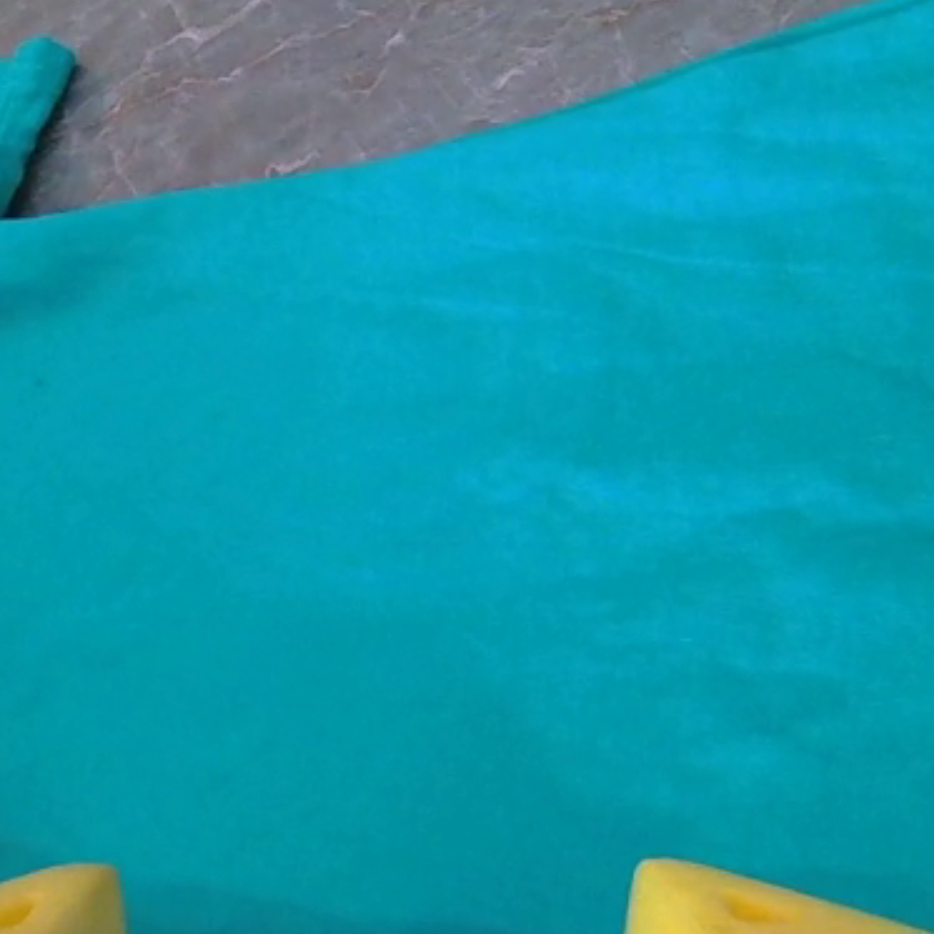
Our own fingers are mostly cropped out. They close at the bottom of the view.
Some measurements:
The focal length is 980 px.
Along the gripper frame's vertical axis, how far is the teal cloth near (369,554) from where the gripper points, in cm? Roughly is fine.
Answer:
down 3 cm
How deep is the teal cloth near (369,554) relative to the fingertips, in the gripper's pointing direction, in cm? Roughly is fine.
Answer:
13 cm
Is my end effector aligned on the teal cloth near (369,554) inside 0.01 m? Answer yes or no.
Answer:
no
